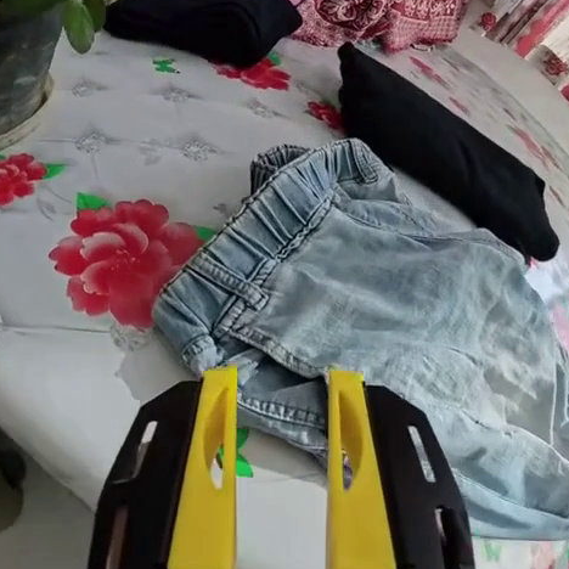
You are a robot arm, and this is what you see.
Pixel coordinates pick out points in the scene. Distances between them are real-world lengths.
direct distance pixel (44, 314)–pixel (260, 135): 12.3 inches
range pixel (0, 500) to pixel (432, 145): 45.8 inches
pixel (0, 500) distance from viewpoint: 21.4 inches
more remote of pixel (44, 314) and pixel (432, 145): pixel (432, 145)
distance to pixel (536, 221) minus distance to pixel (257, 309): 11.4 inches
lens-to-pixel (232, 258) distance: 10.3 inches
viewer distance to pixel (260, 135): 16.0 inches
